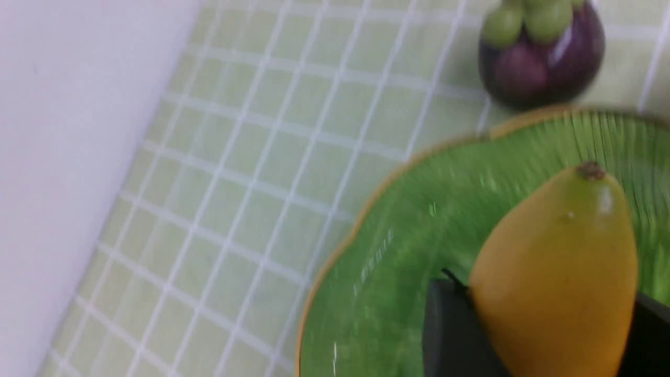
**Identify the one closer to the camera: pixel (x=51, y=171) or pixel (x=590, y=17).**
Pretty sure it's pixel (x=590, y=17).

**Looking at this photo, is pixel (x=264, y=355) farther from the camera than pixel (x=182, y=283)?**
no

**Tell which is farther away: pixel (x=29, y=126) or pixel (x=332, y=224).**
Probably pixel (x=29, y=126).

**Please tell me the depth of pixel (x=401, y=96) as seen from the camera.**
Roughly 335 mm from the viewpoint.

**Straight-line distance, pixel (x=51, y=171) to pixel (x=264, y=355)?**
Around 261 mm.

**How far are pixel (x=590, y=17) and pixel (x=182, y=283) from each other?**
Straight line: 321 mm.

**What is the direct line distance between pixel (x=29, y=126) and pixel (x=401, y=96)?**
301 mm

